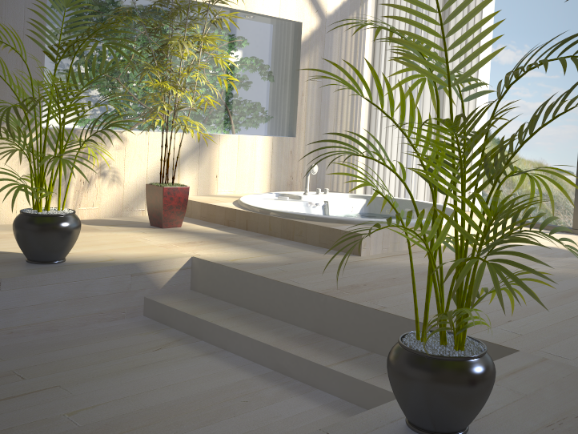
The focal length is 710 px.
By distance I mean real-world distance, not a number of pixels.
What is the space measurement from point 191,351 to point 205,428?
2.43ft

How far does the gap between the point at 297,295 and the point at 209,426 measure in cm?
91

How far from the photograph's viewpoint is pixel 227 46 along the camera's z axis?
213 inches

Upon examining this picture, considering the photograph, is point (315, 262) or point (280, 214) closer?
point (315, 262)

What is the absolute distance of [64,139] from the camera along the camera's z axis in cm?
346

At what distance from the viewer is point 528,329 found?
8.66 ft

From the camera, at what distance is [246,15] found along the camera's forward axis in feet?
18.0

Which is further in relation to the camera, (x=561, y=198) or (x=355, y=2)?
(x=561, y=198)

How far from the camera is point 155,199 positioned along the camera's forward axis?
4511mm

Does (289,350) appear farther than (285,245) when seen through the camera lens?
No

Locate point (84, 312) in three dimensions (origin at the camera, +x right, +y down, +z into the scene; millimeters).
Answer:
(-926, 429, 3307)

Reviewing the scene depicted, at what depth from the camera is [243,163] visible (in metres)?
5.62

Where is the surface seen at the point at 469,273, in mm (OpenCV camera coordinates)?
(419, 130, 1645)

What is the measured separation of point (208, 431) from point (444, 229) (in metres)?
1.12

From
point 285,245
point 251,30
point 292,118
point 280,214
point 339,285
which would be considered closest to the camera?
point 339,285

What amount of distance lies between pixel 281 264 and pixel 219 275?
31 centimetres

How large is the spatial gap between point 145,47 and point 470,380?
12.9 feet

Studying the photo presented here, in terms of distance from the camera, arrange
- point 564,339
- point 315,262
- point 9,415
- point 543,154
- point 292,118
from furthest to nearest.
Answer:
1. point 543,154
2. point 292,118
3. point 315,262
4. point 564,339
5. point 9,415

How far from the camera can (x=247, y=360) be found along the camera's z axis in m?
2.96

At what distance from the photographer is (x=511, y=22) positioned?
14.4 meters

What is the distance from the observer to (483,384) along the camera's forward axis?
163cm

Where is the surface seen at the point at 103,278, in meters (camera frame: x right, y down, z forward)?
(-0.85, 0.28, 3.35)

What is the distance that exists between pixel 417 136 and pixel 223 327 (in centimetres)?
170
